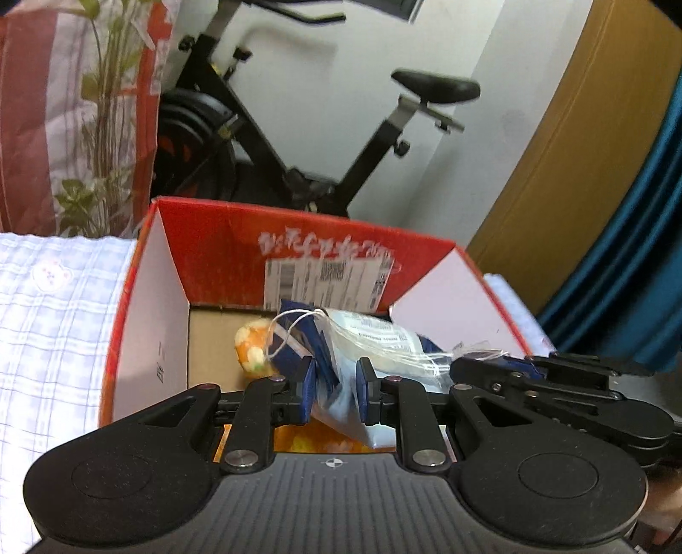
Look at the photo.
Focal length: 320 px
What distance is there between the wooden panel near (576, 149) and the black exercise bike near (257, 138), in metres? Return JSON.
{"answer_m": 0.807}
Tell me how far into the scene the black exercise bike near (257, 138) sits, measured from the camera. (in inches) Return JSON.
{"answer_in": 31.9}
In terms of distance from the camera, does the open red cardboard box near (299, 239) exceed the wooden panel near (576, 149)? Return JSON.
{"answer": false}
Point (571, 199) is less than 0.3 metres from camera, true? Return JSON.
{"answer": false}
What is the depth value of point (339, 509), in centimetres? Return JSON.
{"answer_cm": 4.6}
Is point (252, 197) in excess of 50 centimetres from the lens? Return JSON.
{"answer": true}
